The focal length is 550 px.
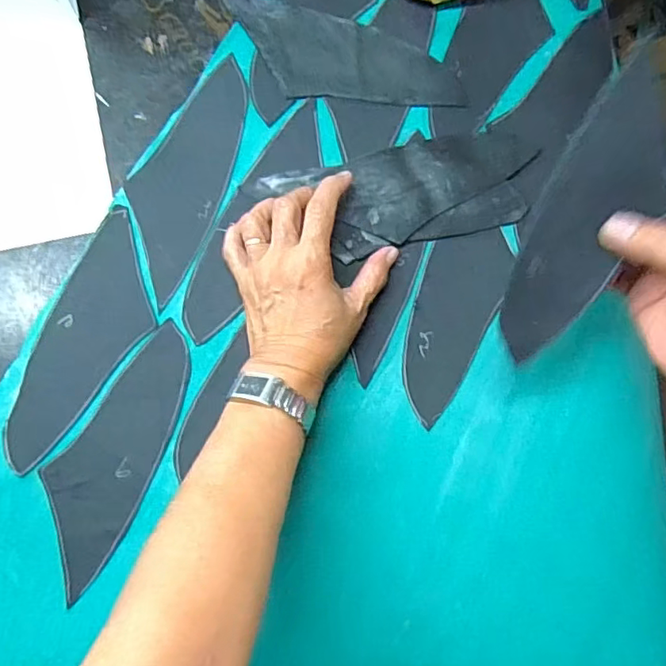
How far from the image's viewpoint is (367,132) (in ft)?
1.44

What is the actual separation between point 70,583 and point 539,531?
34.4 centimetres

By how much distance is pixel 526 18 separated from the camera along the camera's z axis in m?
0.45

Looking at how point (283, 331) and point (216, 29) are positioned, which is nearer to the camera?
point (283, 331)

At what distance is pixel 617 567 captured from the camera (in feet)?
1.30

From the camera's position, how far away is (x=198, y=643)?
0.26m

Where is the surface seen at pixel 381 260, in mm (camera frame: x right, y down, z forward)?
(36, -54, 413)

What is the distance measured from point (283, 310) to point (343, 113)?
0.17 m

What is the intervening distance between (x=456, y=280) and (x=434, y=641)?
0.26m

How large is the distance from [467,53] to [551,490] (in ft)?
1.14

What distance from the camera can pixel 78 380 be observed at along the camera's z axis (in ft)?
1.39

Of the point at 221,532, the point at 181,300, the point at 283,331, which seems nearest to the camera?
the point at 221,532

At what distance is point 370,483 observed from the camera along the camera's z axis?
409mm

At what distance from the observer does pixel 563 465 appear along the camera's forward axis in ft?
1.33

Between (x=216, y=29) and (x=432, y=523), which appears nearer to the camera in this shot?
(x=432, y=523)

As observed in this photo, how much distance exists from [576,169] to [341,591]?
32.0 cm

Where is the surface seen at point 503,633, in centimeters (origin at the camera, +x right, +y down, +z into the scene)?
(12.1, 21.3, 38.8)

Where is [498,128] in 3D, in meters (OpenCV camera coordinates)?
(0.130, -0.162, 0.440)

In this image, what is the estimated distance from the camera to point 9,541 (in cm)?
40.8

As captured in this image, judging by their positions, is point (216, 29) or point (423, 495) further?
point (216, 29)

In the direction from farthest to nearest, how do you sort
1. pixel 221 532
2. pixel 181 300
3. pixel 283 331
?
pixel 181 300 > pixel 283 331 > pixel 221 532

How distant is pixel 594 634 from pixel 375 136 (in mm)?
400

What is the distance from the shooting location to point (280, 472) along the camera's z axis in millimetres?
339
